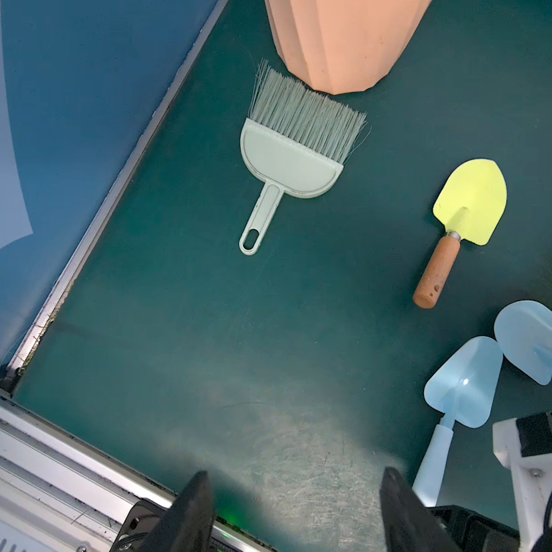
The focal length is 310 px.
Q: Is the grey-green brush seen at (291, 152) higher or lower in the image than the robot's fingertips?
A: In the image, the grey-green brush seen at (291, 152) appears higher than the robot's fingertips.
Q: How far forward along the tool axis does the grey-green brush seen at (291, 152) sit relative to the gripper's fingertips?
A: It's 12.3 in.
